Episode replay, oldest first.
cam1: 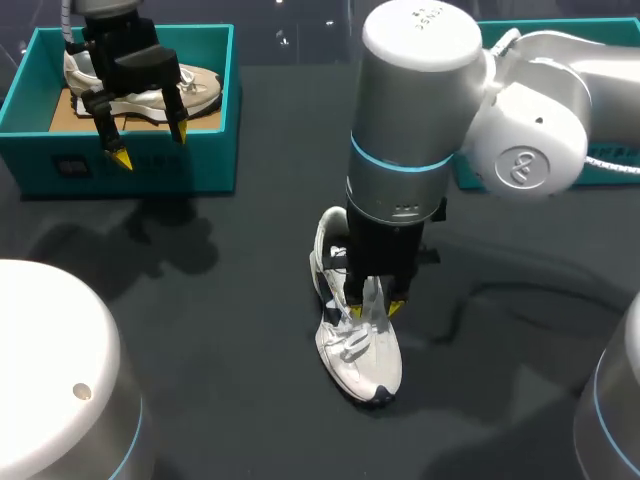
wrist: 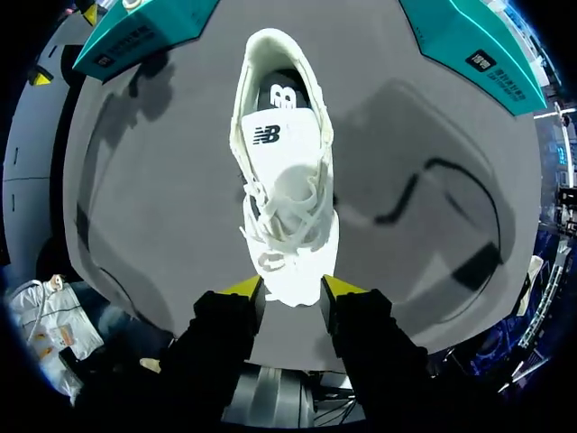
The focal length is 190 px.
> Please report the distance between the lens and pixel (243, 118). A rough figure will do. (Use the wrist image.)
About 0.15 m
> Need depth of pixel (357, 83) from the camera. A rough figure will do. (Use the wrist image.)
About 0.22 m
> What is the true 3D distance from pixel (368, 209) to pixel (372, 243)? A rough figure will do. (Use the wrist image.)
About 0.05 m
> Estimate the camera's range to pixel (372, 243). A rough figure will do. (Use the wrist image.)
About 0.24 m
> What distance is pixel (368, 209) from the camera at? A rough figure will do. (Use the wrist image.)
About 0.24 m
